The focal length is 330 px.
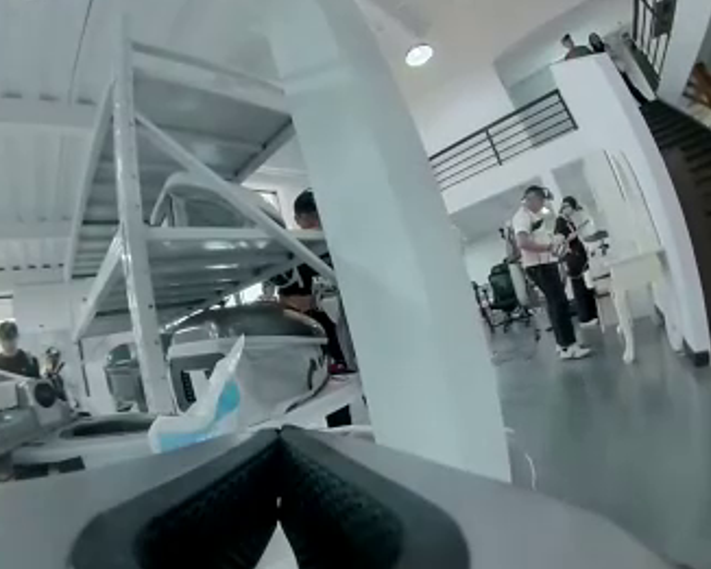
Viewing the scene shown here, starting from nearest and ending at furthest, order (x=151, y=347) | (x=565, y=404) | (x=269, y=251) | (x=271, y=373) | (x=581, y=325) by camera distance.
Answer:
(x=151, y=347), (x=271, y=373), (x=269, y=251), (x=565, y=404), (x=581, y=325)

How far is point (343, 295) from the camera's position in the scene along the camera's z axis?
72.9 cm

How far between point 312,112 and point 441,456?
82.4 cm

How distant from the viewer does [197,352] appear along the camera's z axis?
624 mm

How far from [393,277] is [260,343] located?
30.3 centimetres

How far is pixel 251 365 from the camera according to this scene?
2.067ft

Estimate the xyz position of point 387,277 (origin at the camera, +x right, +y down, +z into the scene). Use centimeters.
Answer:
(6.5, -1.3, 68.1)

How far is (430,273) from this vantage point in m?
0.677

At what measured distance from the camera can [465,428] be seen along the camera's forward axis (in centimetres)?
65.7

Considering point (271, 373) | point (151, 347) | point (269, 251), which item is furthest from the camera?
point (269, 251)

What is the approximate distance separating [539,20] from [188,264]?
19.207 feet

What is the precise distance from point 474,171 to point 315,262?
4.732 metres

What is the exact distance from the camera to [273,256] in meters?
0.909

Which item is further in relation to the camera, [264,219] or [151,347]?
[264,219]

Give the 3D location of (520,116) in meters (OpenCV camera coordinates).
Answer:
(2.531, -2.409, 4.447)

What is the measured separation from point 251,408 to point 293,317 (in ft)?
0.808

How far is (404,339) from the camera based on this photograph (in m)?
0.677

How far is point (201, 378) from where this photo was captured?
2.075ft

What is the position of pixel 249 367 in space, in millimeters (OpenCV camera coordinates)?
(-206, 169, 626)

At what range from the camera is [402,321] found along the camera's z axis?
2.217 feet

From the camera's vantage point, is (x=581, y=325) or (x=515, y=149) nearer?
(x=581, y=325)

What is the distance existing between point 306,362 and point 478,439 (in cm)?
41.8

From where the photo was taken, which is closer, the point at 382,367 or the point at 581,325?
the point at 382,367
